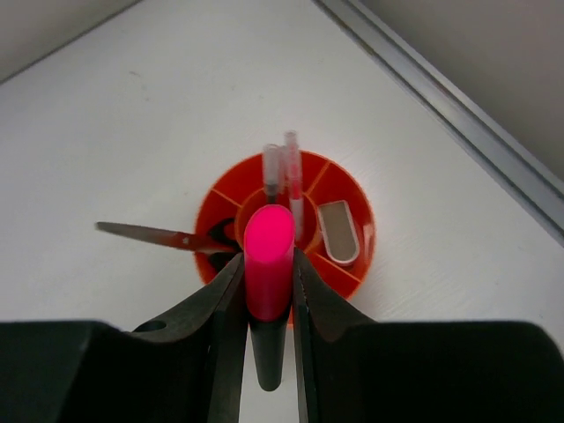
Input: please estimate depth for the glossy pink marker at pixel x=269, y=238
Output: That's 4.5 inches.
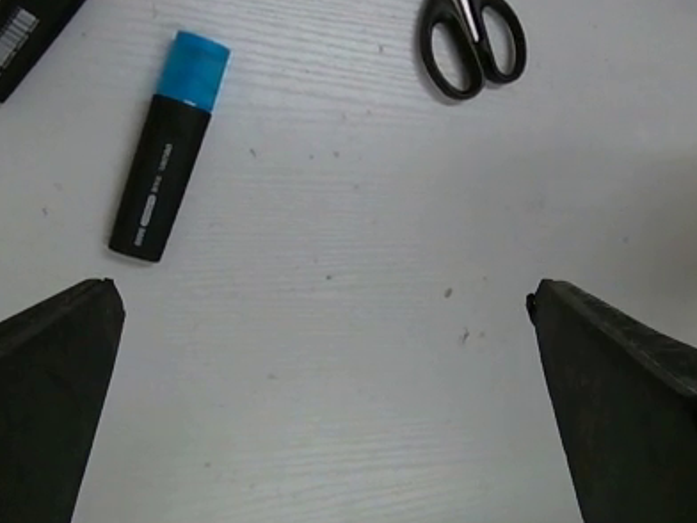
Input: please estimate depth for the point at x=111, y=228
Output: That's 12.4 inches.
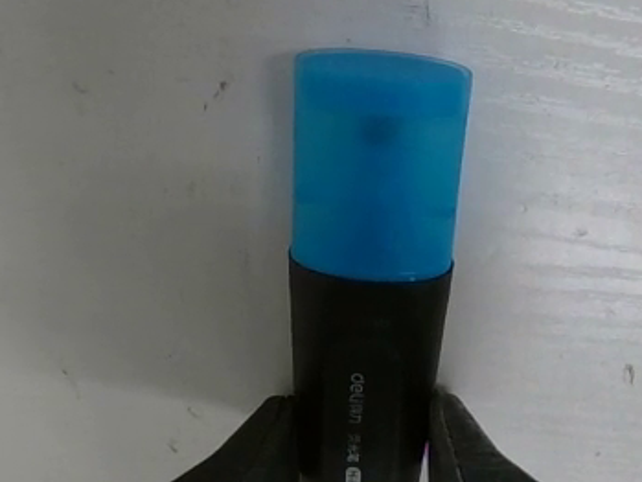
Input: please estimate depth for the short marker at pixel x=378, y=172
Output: That's 4.2 inches.
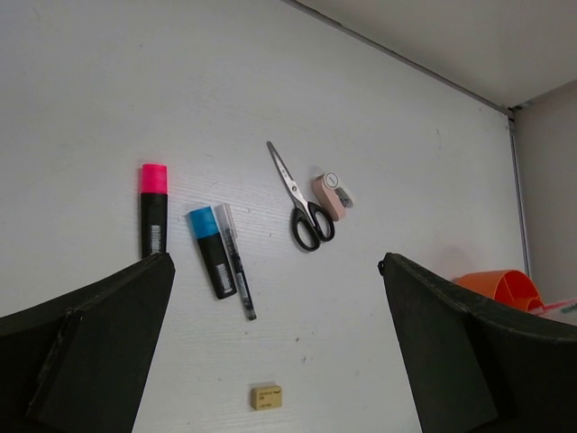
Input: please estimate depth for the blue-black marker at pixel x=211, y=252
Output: That's 15.4 inches.
